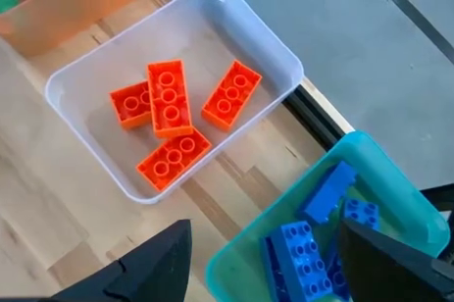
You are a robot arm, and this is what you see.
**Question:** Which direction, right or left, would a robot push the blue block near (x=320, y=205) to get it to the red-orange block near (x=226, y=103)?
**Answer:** Left

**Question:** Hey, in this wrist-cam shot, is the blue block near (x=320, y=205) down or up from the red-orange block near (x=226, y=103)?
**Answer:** Down

